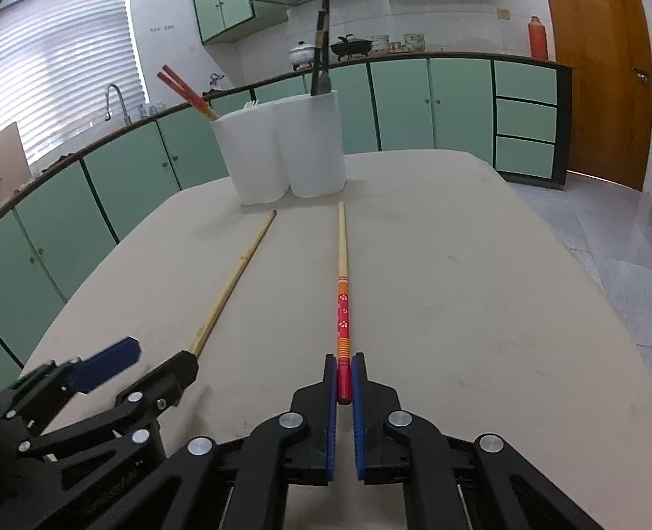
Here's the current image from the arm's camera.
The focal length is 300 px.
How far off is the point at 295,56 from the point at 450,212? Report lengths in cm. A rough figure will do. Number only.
221
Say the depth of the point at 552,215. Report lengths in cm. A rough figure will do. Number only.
114
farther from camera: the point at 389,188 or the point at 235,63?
point at 235,63
